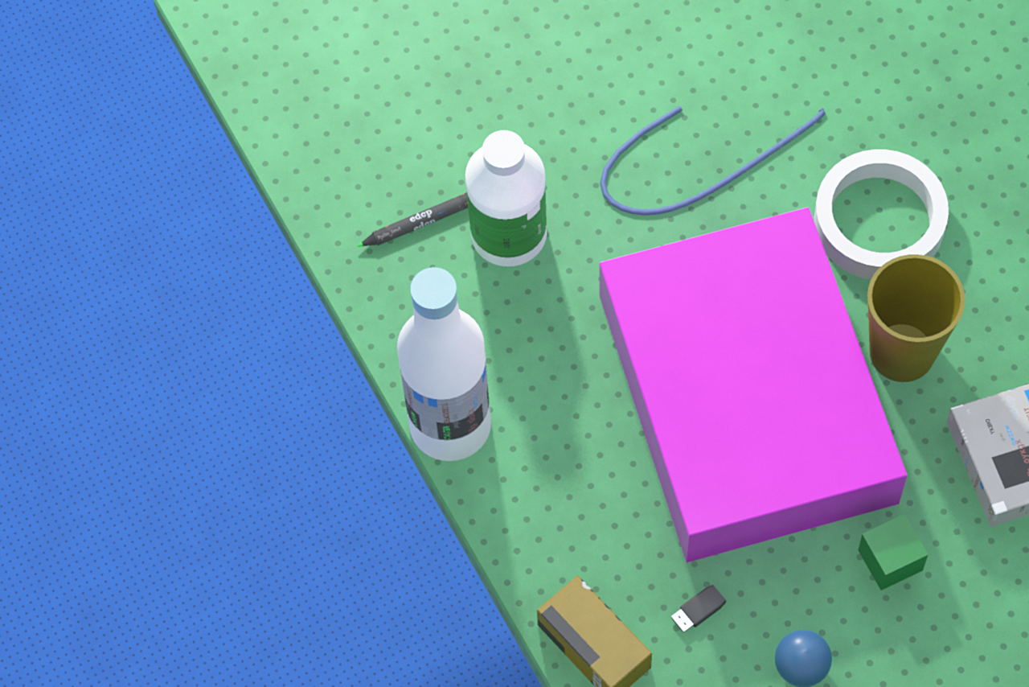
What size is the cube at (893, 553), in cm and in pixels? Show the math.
Real span ~ 4.2 cm
Endpoints: (879, 525), (905, 577)
Span in pixels = sqrt((905 - 879)**2 + (577 - 525)**2) = 58 px
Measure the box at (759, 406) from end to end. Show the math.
Real span ~ 22.7 cm
Endpoints: (704, 235), (800, 530)
Span in pixels = sqrt((800 - 704)**2 + (530 - 235)**2) = 310 px
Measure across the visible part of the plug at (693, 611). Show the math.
Real span ~ 3.8 cm
Endpoints: (677, 624), (719, 593)
Span in pixels = sqrt((719 - 677)**2 + (624 - 593)**2) = 52 px
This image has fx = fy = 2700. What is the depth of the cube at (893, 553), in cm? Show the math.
Distance from the camera = focal length * real span / span in pixels = 2700 * 4.2 / 58 = 195.5 cm
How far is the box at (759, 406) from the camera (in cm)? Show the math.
Distance from the camera = focal length * real span / span in pixels = 2700 * 22.7 / 310 = 197.7 cm
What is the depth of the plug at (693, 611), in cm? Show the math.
Distance from the camera = focal length * real span / span in pixels = 2700 * 3.8 / 52 = 197.3 cm
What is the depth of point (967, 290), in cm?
201.6
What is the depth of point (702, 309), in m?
1.95
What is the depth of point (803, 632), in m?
1.88
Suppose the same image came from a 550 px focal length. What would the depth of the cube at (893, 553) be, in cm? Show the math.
Distance from the camera = focal length * real span / span in pixels = 550 * 4.2 / 58 = 39.8 cm
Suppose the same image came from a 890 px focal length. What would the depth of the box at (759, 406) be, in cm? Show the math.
Distance from the camera = focal length * real span / span in pixels = 890 * 22.7 / 310 = 65.2 cm
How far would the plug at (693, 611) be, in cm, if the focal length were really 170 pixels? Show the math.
Distance from the camera = focal length * real span / span in pixels = 170 * 3.8 / 52 = 12.4 cm
